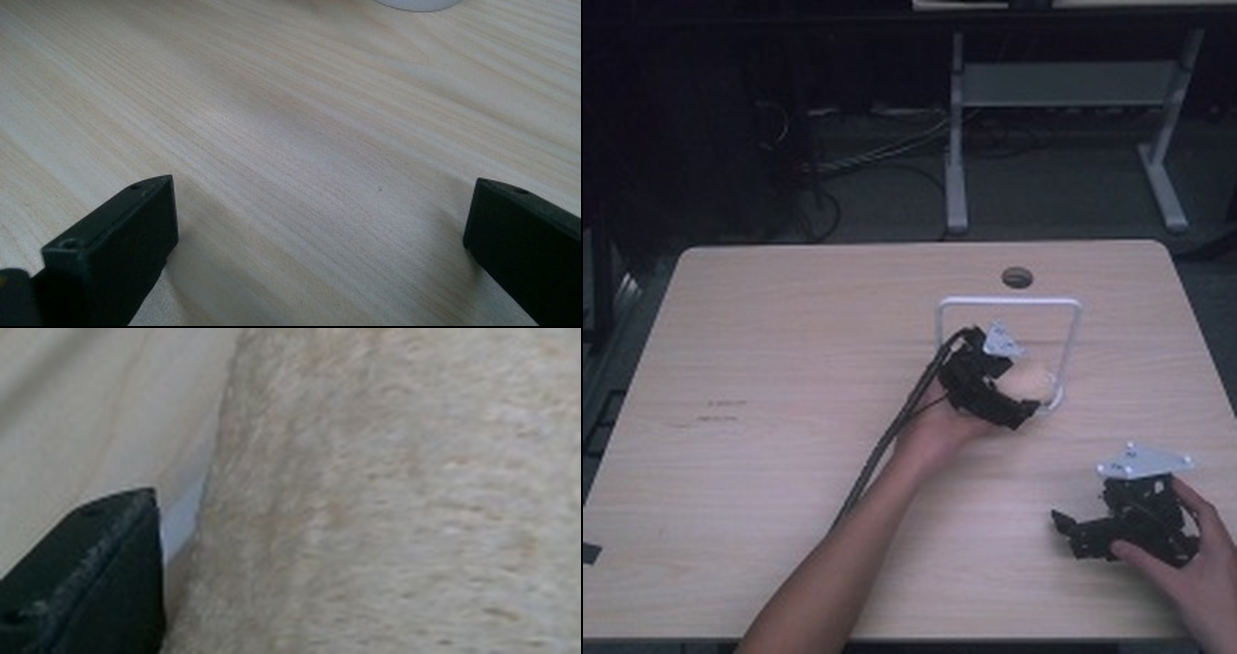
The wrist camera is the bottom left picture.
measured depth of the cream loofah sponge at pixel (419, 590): 6 cm
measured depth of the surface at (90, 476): 15 cm
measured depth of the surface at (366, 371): 7 cm
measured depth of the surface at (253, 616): 7 cm
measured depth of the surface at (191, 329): 17 cm
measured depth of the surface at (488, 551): 6 cm
